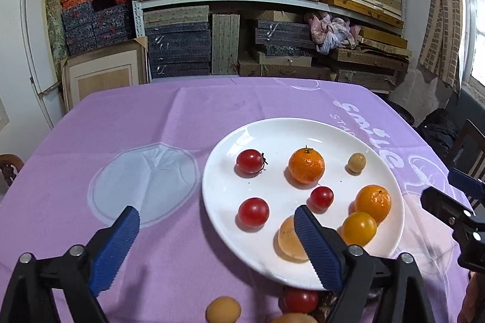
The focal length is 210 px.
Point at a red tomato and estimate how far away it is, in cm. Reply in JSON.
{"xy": [254, 209], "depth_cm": 19.5}
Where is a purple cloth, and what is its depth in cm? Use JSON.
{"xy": [178, 266], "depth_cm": 18.2}
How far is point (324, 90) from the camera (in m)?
0.513
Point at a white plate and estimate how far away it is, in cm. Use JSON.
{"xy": [276, 138], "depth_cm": 31.1}
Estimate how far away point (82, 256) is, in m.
0.061
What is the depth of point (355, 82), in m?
1.123
